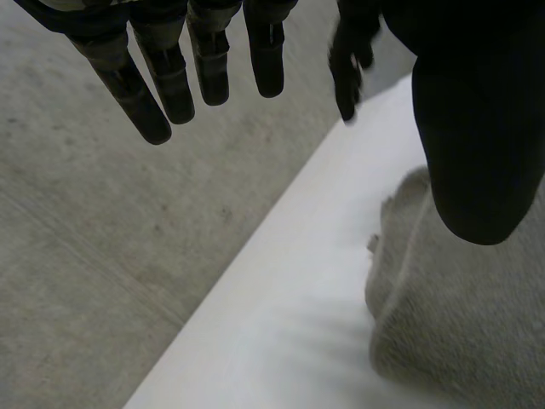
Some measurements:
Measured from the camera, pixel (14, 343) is 0.476 m away.
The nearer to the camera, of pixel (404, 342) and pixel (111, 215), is pixel (404, 342).
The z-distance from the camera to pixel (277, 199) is 0.746 m.
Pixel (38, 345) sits 0.491 m from the camera.
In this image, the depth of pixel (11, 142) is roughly 0.502 m.
